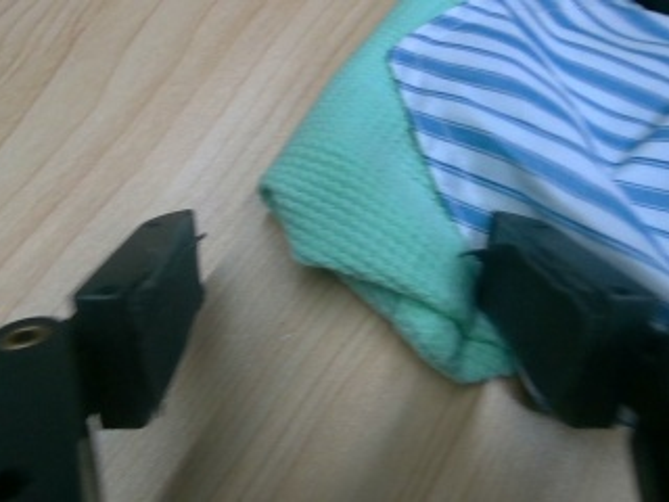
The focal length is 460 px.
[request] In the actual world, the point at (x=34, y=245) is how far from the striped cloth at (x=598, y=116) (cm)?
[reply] About 14.0 cm apart.
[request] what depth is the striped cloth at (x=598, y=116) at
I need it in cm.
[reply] 11.2 cm, roughly.
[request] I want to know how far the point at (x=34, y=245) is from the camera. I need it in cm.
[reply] 10.5 cm, roughly.
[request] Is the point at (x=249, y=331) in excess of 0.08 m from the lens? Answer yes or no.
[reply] Yes
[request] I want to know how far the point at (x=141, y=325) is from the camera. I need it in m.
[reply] 0.063 m, roughly.
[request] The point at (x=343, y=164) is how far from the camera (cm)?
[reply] 9.7 cm from the camera.
